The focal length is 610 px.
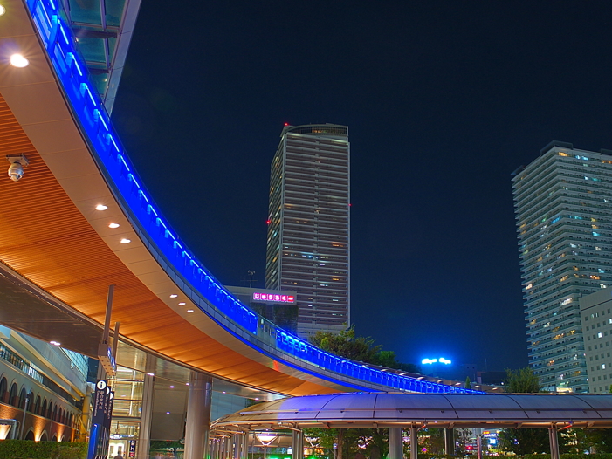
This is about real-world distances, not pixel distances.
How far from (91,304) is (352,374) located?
28.1 m

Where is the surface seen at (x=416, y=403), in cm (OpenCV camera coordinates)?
(451, 708, 2483)

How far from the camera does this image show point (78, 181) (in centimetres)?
1203

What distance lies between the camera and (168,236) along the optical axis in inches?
731

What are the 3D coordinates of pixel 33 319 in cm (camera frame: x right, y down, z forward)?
(-979, 326, 2223)

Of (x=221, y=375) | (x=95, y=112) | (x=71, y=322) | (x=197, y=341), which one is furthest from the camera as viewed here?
(x=221, y=375)

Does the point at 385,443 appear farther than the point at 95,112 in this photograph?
Yes

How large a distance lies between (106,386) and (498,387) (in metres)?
61.0

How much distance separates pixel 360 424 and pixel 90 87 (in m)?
17.8

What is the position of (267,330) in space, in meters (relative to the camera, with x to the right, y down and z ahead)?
(-1.95, 5.14, 31.26)

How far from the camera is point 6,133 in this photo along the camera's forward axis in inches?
405

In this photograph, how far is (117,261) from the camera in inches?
654

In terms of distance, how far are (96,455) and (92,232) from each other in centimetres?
678

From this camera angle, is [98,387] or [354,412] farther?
[354,412]

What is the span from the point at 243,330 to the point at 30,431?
5583 centimetres

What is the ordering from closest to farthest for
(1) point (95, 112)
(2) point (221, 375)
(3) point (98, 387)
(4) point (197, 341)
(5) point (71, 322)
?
(1) point (95, 112) < (3) point (98, 387) < (5) point (71, 322) < (4) point (197, 341) < (2) point (221, 375)

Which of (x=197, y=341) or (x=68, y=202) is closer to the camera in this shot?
(x=68, y=202)

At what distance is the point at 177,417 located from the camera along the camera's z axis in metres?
44.5

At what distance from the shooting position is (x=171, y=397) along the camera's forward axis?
4293 centimetres

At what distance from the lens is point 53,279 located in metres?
17.9

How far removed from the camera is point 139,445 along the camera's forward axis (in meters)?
42.4

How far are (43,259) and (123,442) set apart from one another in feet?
153

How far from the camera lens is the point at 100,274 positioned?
17558 mm
